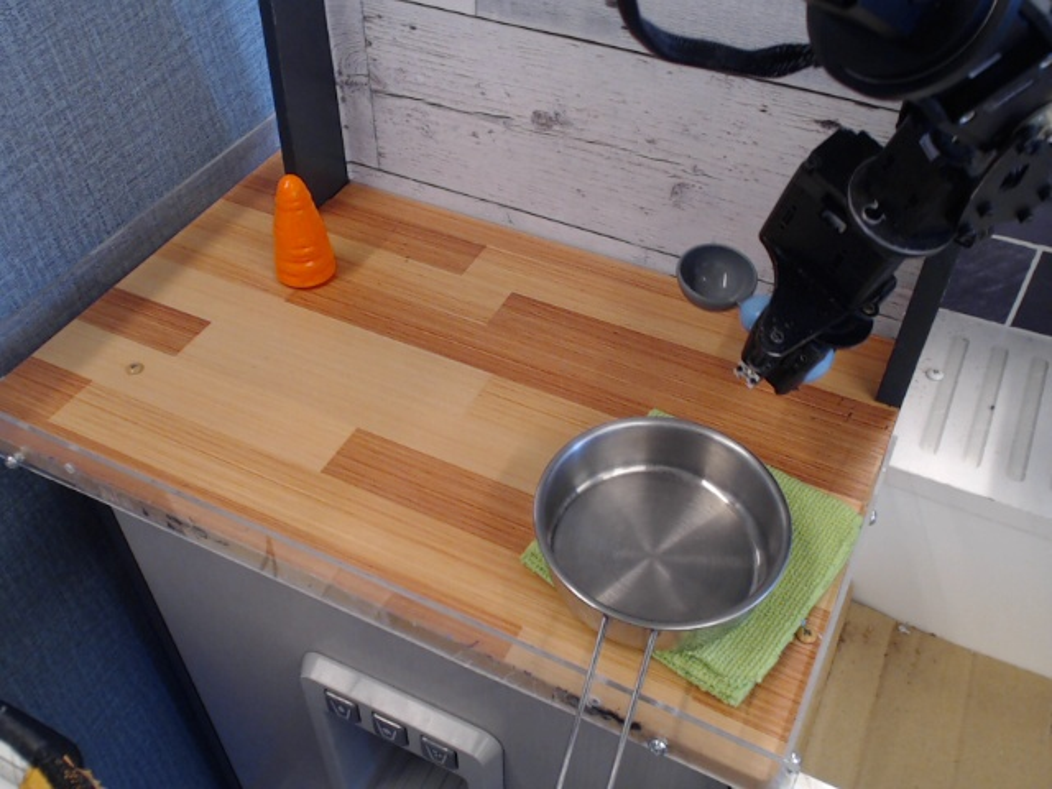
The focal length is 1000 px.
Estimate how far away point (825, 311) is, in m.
0.372
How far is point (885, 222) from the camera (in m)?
0.335
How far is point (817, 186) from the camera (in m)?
0.348
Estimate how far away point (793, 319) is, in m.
0.368
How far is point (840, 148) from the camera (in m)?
0.349
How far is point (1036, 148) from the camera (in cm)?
28.4
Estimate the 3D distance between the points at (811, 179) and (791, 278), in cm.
4.2
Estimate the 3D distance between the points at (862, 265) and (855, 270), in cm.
0.4
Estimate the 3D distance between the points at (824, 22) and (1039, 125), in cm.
7.9
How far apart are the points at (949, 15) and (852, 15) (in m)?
0.029
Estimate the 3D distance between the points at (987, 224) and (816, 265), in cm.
6.3
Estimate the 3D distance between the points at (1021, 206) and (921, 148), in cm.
4.1
